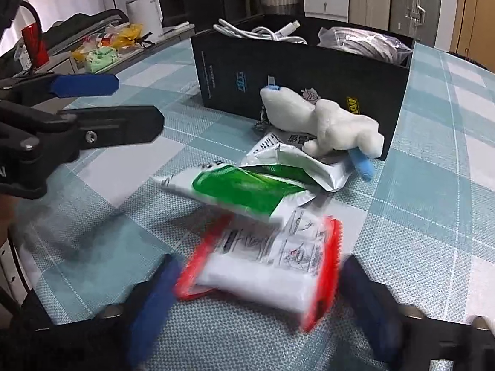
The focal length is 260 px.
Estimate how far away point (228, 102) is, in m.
0.226
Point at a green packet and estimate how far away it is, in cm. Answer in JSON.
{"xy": [256, 196], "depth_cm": 11.0}
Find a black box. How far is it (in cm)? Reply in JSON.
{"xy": [232, 67], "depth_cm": 19.5}
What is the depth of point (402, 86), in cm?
13.5
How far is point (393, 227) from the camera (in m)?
0.140
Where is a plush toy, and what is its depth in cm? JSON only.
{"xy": [334, 127], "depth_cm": 14.1}
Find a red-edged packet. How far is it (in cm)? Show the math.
Location: (287, 269)
Opposite edges: (199, 243), (337, 279)
Size in pixels = sqrt((337 - 199)^2 + (279 - 243)^2) = 143 px
True size: about 6.4 cm
Distance = focal length * true size / size in pixels = 260 * 6.4 / 143 = 11.6 cm
